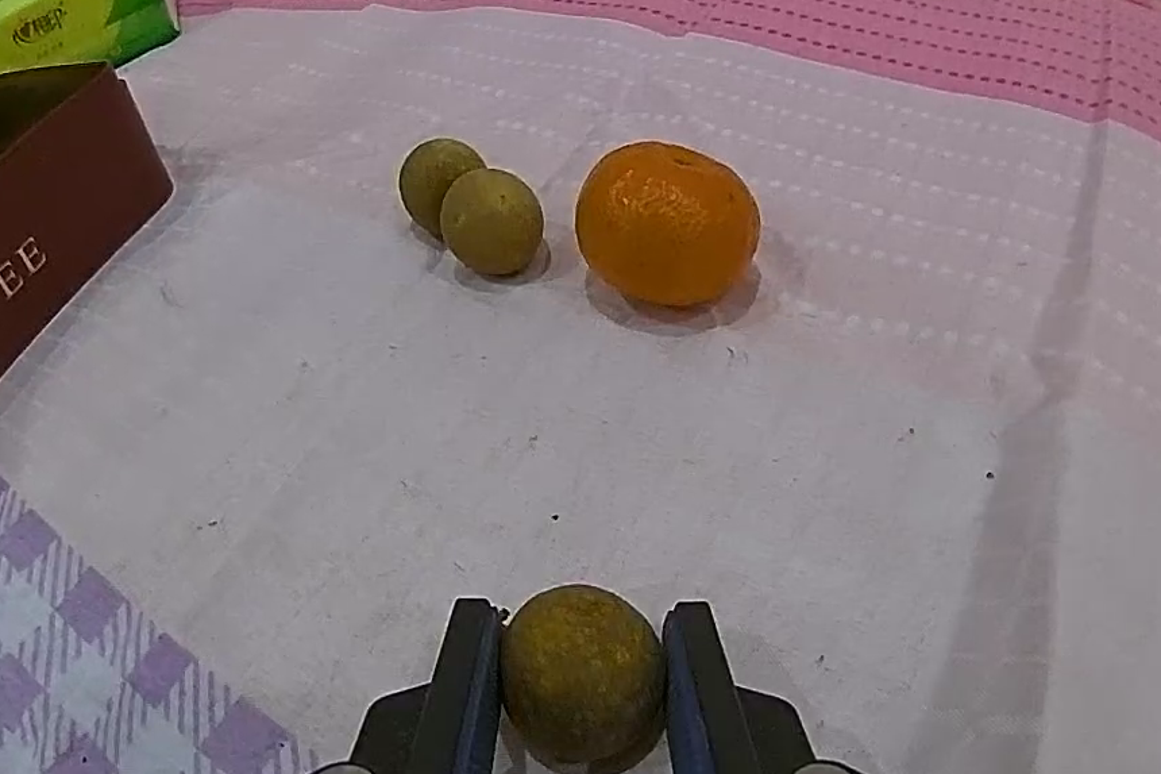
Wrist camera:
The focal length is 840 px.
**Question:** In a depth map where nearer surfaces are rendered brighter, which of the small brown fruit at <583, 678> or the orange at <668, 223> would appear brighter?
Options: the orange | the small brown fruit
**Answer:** the small brown fruit

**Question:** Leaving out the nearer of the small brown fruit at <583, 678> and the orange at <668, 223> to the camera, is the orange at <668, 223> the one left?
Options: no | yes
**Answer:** yes

